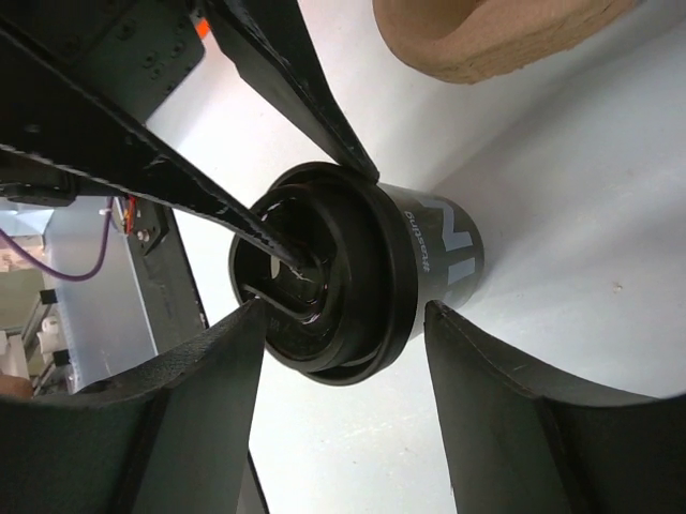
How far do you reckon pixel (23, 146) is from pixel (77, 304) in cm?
73.8 cm

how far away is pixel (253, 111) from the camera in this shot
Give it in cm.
33.9 cm

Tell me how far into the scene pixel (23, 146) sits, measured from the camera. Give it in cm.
8.6 cm

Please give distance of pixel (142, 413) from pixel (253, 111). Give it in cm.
31.6 cm

